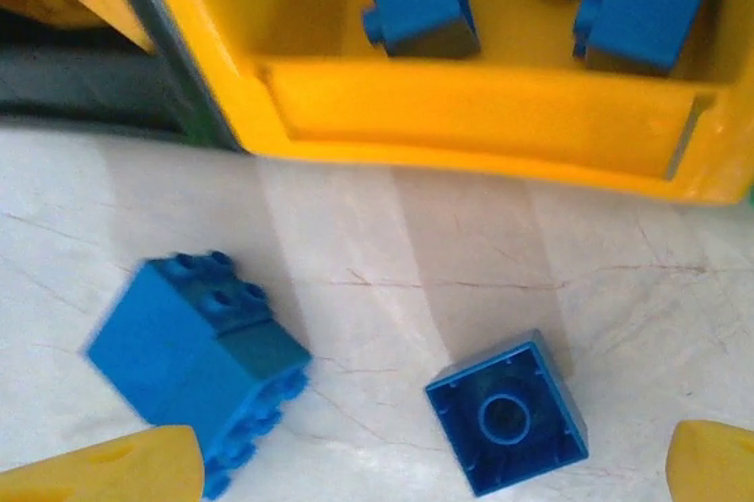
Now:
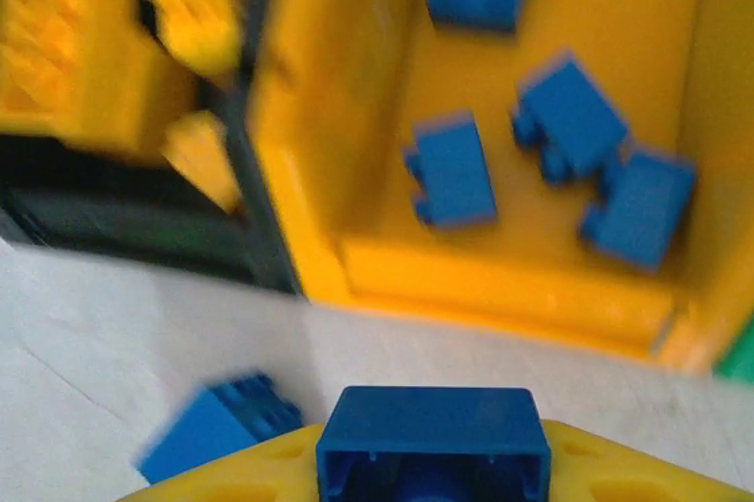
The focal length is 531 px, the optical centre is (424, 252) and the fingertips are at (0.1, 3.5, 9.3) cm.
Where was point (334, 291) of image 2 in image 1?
[273, 137]
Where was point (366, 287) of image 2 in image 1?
[309, 128]
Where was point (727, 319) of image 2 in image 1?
out of view
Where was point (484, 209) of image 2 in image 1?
[445, 11]
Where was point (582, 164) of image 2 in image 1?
out of view
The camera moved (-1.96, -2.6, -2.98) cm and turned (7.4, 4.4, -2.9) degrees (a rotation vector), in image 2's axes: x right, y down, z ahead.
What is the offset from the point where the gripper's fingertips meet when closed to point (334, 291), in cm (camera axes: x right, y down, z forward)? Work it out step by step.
Match in image 1: (273, 137)
Lens distortion: small
Corrected for the turn = (273, 137) rotated by (-7.4, -4.4, 2.9) degrees = (236, 197)
Parallax in x = 236 - 334 = -98 px
Pixels from centre = 236 - 424 = -188 px
Depth = (focal length × move right - pixels from centre × move ahead) / parallax = (531 × (-1.96) - (-188) × (-2.98)) / (-98) = (-1040.76 - 560.24) / (-98) = -1601 / (-98) = 16.3 cm
Right of the camera = (x - centre x) × depth / focal length = (334 - 424) × 16.3 / 531 = -2.8 cm
Down from the camera = (y - centre y) × depth / focal length = (291 - 252) × 16.3 / 531 = 1.2 cm
From the fingertips = (right, down, depth) - fingertips = (-2.8, 1.2, 16.3) - (0.1, 3.5, 9.3) = (-2.9, -2.3, 7.0) cm
Would closing now pinch that exact spot? no
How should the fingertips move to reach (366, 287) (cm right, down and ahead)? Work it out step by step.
Match in image 1: (309, 128)
Lens distortion: small
Corrected for the turn = (309, 128) rotated by (-7.4, -4.4, 2.9) degrees = (273, 190)
Parallax in y = 190 - 287 = -97 px
Pixels from centre = 190 - 252 = -62 px
Depth = (focal length × move down - pixels from centre × move ahead) / parallax = (531 × (-2.6) - (-62) × (-2.98)) / (-97) = (-1380.6 - 184.76) / (-97) = -1565.36 / (-97) = 16.1 cm
Right of the camera = (x - centre x) × depth / focal length = (366 - 424) × 16.1 / 531 = -1.8 cm
Down from the camera = (y - centre y) × depth / focal length = (287 - 252) × 16.1 / 531 = 1.1 cm
From the fingertips = (right, down, depth) - fingertips = (-1.8, 1.1, 16.1) - (0.1, 3.5, 9.3) = (-1.9, -2.4, 6.8) cm
Would closing now pinch that exact spot? no
